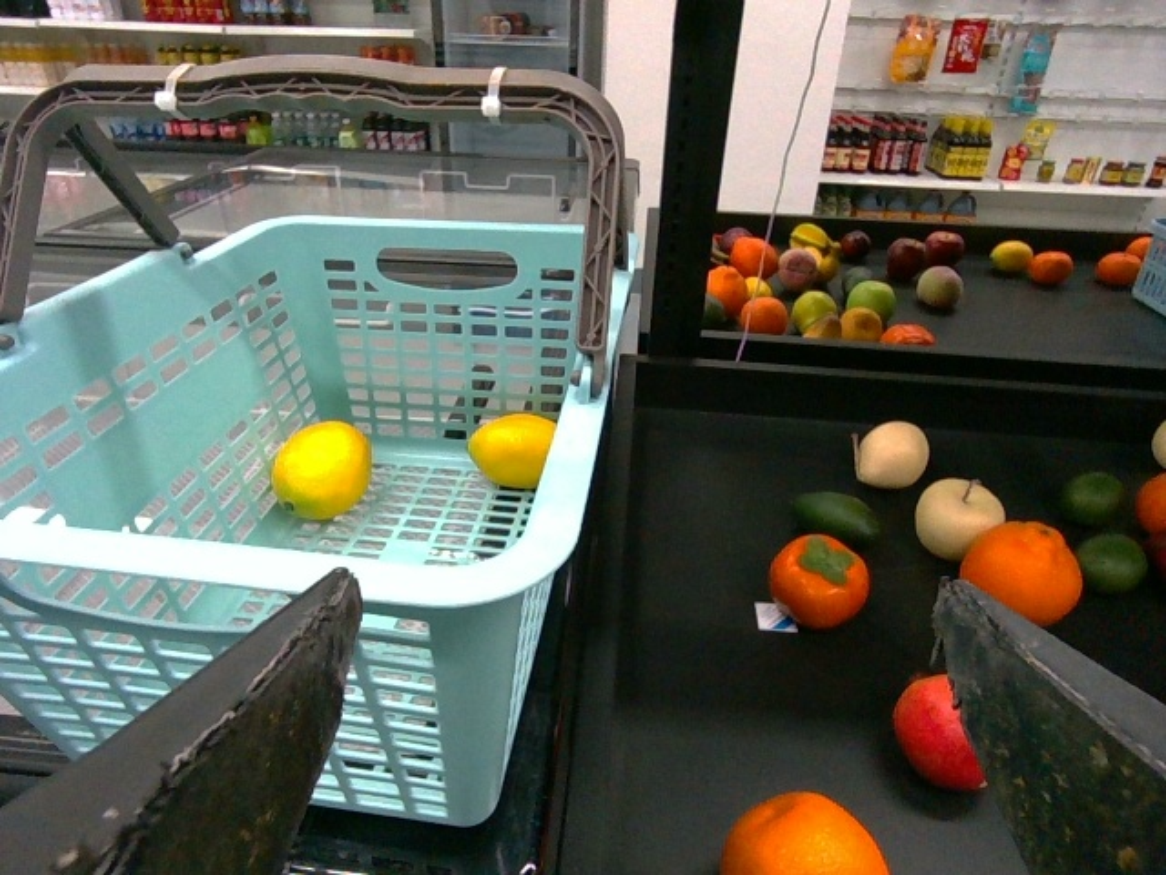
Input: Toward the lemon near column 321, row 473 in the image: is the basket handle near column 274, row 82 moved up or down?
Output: Down
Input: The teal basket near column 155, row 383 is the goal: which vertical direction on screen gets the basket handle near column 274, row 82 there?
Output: Down
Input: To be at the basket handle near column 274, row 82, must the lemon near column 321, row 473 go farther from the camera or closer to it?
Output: Closer
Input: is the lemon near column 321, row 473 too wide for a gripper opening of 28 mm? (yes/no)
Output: Yes
